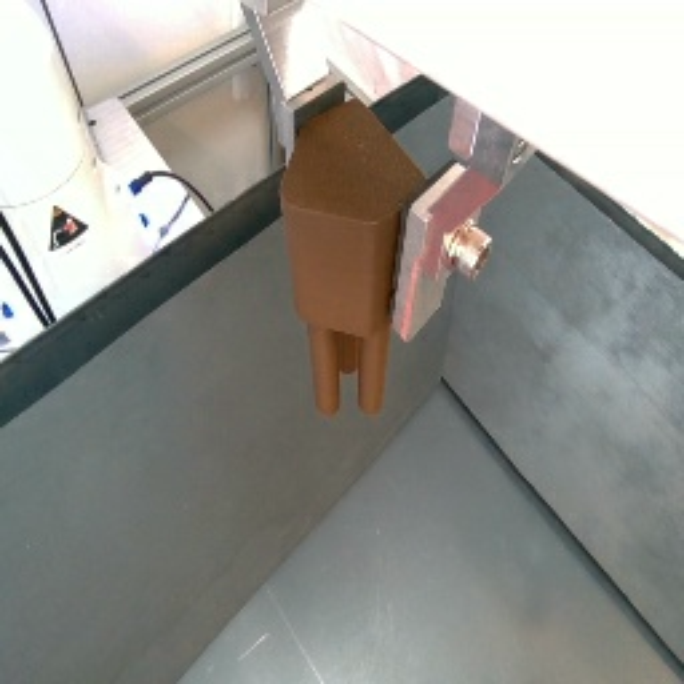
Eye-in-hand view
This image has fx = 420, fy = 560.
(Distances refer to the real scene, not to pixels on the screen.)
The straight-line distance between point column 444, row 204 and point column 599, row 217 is 38 cm.
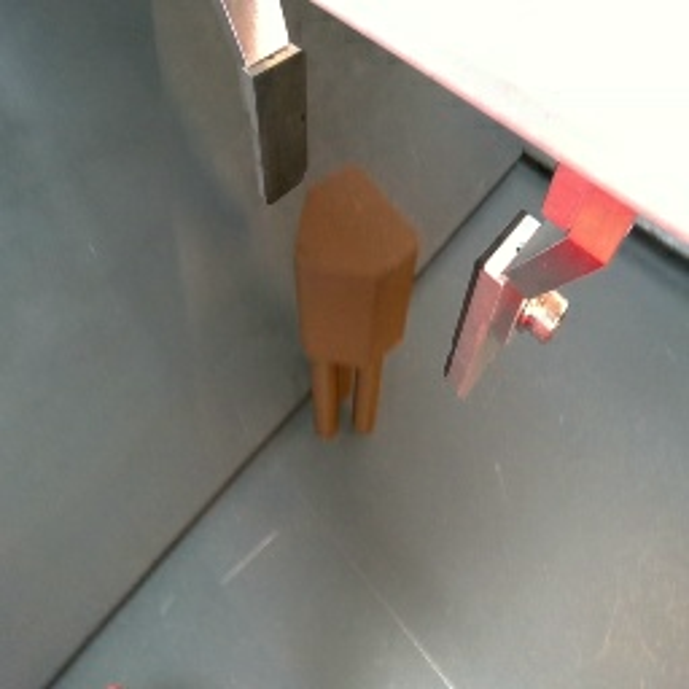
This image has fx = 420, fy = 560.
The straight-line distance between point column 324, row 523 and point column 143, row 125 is 15 cm.
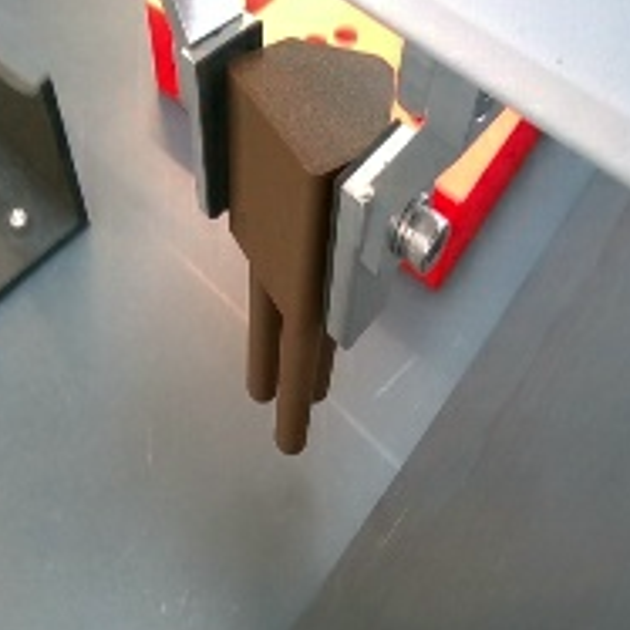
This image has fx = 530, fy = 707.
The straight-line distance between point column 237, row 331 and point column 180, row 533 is 9 cm.
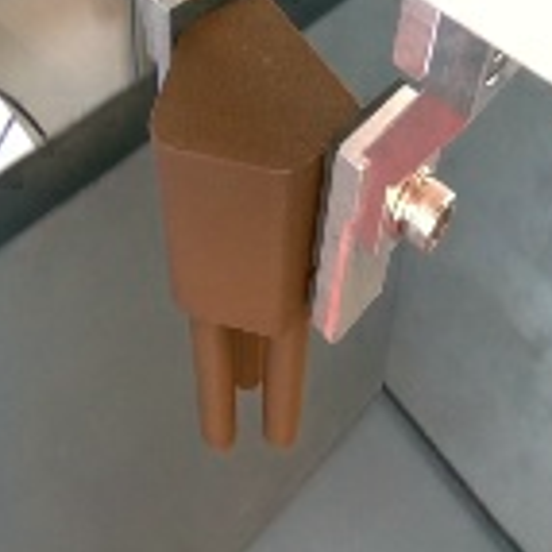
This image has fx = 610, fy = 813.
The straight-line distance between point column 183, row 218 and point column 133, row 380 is 24 cm.
